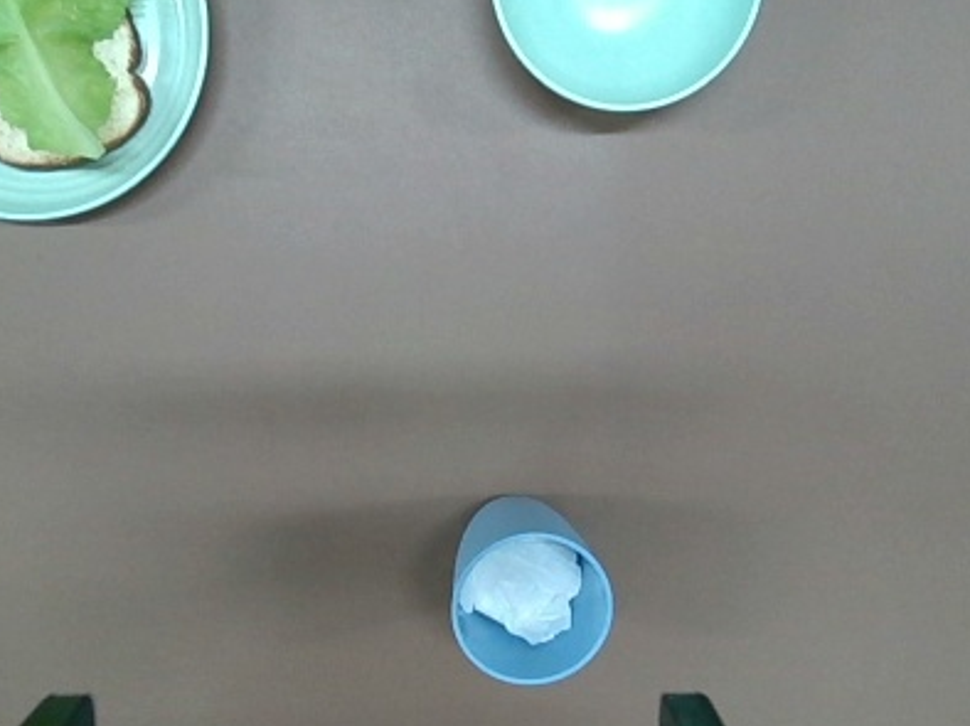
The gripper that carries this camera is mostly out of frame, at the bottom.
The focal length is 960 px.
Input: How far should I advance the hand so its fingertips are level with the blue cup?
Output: ~0.35m
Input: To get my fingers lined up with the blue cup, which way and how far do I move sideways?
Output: Right 0.05m
